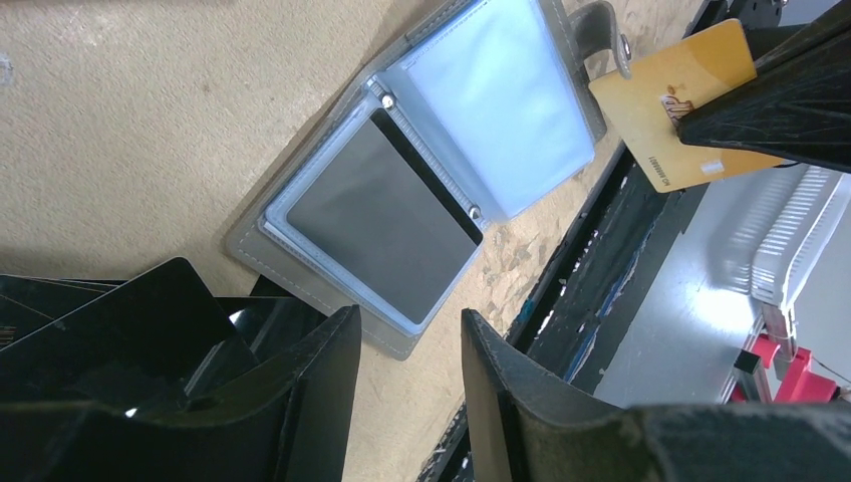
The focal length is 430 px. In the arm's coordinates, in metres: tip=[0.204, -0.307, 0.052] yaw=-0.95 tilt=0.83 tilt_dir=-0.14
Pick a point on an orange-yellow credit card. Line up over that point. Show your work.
Orange-yellow credit card: at (701, 67)
Where the gripper would land: (360, 286)
Error right in the picture ≈ 0.110 m
Error up in the picture ≈ 0.086 m
Picture right, in the arm's axes = (cos(yaw), sin(yaw)) = (cos(-0.95), sin(-0.95)) = (0.582, -0.813)
Picture up, in the arm's axes = (-sin(yaw), cos(yaw)) = (0.813, 0.582)
Move = error right × picture right + error up × picture up = 0.110 × (0.582, -0.813) + 0.086 × (0.813, 0.582) = (0.134, -0.039) m
New position = tip + move = (0.204, -0.307) + (0.134, -0.039) = (0.338, -0.346) m
Length of the move = √(0.134² + (-0.039)²) = 0.140 m
Already lined up (within 0.02 m)? 0.140 ≥ 0.02, so no
